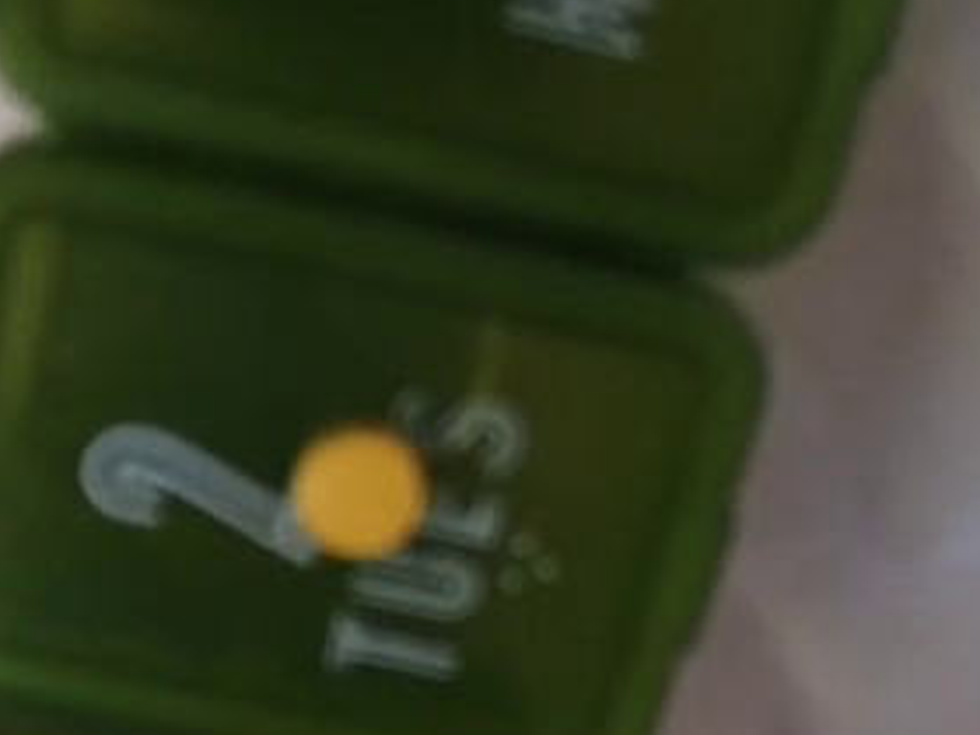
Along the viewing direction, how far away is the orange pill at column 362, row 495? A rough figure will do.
0.08 m
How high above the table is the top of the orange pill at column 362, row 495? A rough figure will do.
0.03 m
